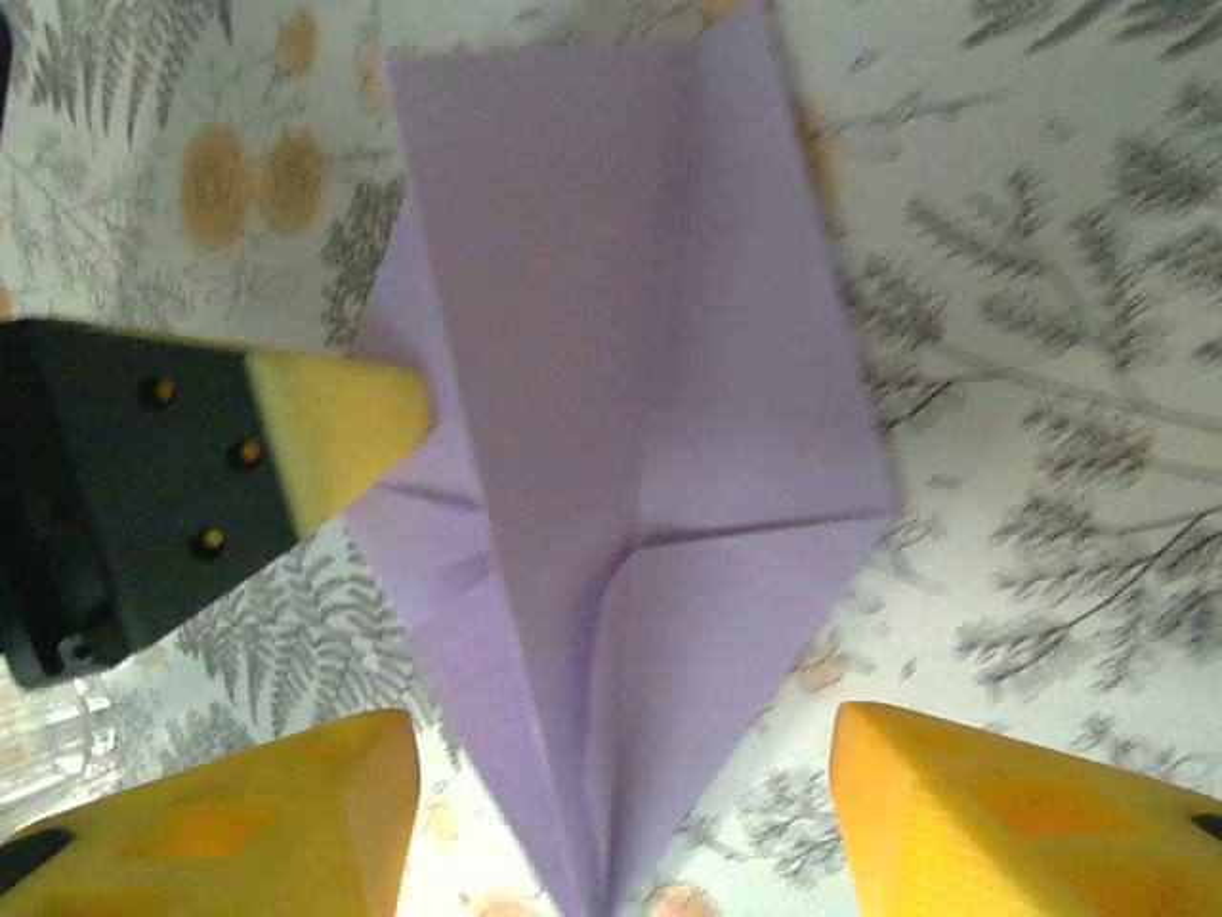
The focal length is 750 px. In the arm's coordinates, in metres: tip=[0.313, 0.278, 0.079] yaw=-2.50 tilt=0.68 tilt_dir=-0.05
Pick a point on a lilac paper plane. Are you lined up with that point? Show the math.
Lilac paper plane: pixel (646, 495)
Where the gripper would land if lowered straight down: (797, 626)
Offset right in the picture ≈ -0.032 m
Offset up in the picture ≈ 0.025 m
Picture right, in the arm's axes = (cos(yaw), sin(yaw)) = (cos(-2.50), sin(-2.50)) = (-0.801, -0.598)
Picture up, in the arm's axes = (-sin(yaw), cos(yaw)) = (0.598, -0.801)
Move = offset right × picture right + offset up × picture up = -0.032 × (-0.801, -0.598) + 0.025 × (0.598, -0.801) = (0.041, -0.001) m
Goal = tip + move = (0.313, 0.278) + (0.041, -0.001) = (0.354, 0.277) m
Distance to move = √(0.041² + (-0.001)²) = 0.041 m
Lined up (within 0.02 m)? 0.041 ≥ 0.02, so no
